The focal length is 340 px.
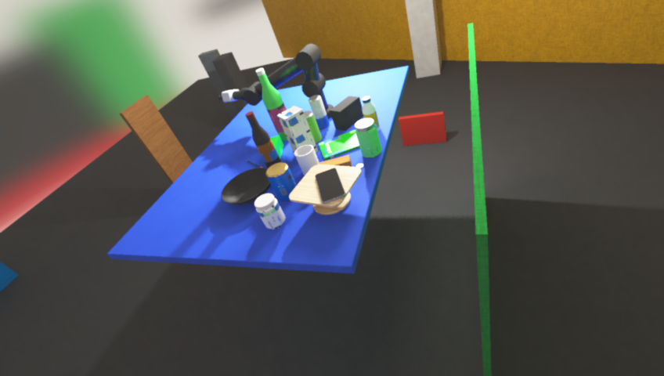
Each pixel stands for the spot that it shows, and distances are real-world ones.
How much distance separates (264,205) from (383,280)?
110.8cm

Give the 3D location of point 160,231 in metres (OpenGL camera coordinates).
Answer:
(-0.608, -0.154, -1.193)

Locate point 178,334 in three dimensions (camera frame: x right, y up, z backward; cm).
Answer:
(-90.0, -85.8, -198.1)

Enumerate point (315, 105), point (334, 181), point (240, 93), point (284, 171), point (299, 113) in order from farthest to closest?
point (240, 93) → point (315, 105) → point (299, 113) → point (284, 171) → point (334, 181)

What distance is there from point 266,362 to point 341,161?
1.165 m

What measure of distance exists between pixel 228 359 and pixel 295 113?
135.7 cm

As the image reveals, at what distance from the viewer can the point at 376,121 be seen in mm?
1257

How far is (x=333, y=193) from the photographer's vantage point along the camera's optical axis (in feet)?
3.044

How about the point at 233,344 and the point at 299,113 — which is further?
the point at 233,344

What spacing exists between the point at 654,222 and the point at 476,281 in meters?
0.908

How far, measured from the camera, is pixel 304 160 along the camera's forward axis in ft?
3.742

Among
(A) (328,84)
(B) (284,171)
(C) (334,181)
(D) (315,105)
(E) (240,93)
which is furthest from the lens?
(A) (328,84)

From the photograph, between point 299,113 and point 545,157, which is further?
point 545,157

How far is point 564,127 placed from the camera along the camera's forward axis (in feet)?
7.824

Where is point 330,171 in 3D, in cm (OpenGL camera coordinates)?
(-0.6, 4.8, -101.6)

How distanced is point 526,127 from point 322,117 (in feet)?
6.117

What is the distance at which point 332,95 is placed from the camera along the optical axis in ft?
5.531

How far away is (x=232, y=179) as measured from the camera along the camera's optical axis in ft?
4.045

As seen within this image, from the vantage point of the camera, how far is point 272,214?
980 mm

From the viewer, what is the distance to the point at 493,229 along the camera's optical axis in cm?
189.3

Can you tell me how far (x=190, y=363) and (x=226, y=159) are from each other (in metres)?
1.153

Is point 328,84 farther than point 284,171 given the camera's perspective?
Yes

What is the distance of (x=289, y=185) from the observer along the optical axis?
1076 mm
